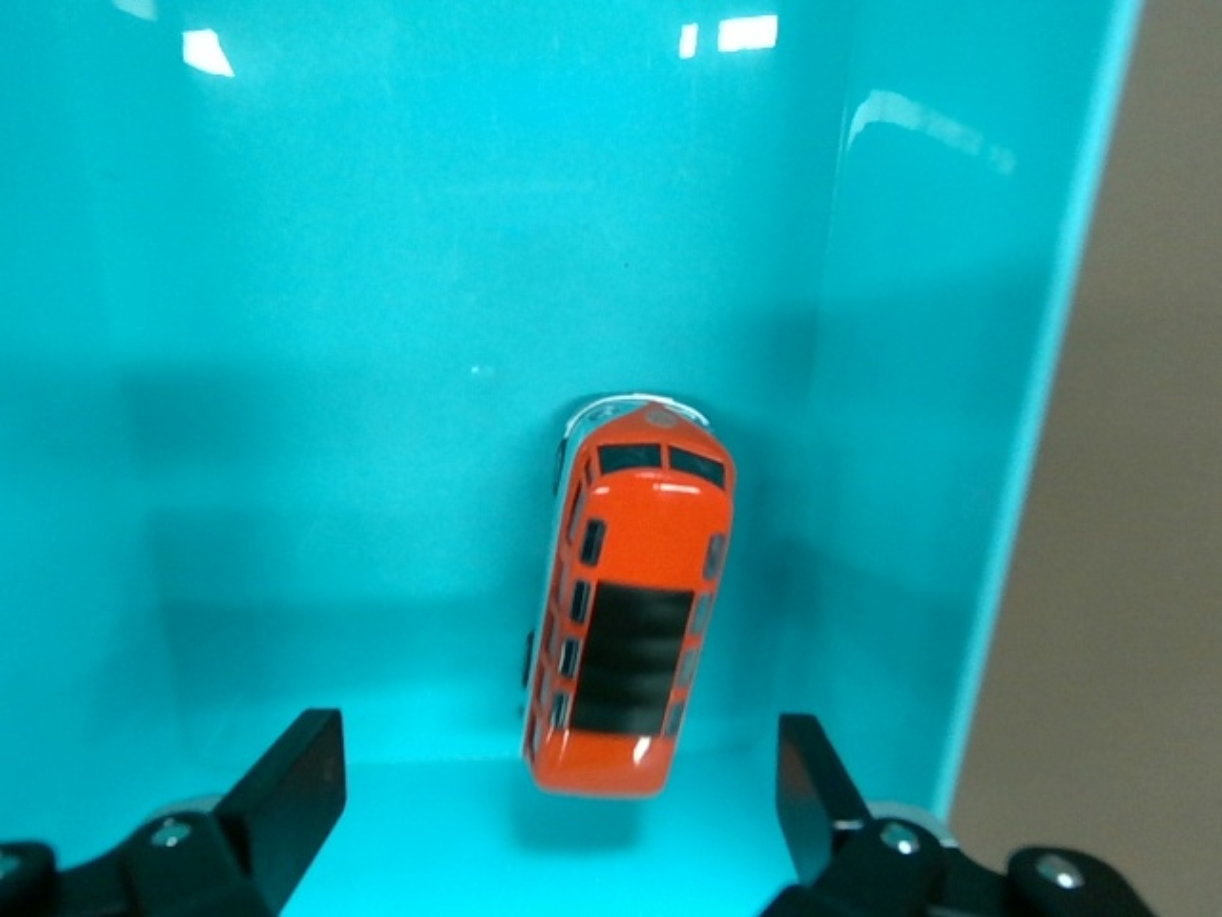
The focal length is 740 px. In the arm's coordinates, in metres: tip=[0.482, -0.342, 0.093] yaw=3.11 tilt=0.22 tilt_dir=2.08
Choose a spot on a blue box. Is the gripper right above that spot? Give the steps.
Blue box: at (329, 249)
Going straight down, the gripper lands at: (557, 626)
Gap right in the image: about -0.060 m
Gap up in the image: about 0.102 m
Image right, in the arm's axes = (cos(yaw), sin(yaw)) = (cos(3.11), sin(3.11)) = (-1.000, 0.032)
Image up, in the arm's axes = (-sin(yaw), cos(yaw)) = (-0.032, -1.000)
Move = gap right * image right + gap up * image up = -0.060 * (-1.000, 0.032) + 0.102 * (-0.032, -1.000) = (0.057, -0.104) m
Target = tip + move = (0.482, -0.342) + (0.057, -0.104) = (0.539, -0.446) m
Length of the move = sqrt(0.057^2 + (-0.104)^2) = 0.119 m
Lined up (within 0.02 m)? 0.119 >= 0.02, so no
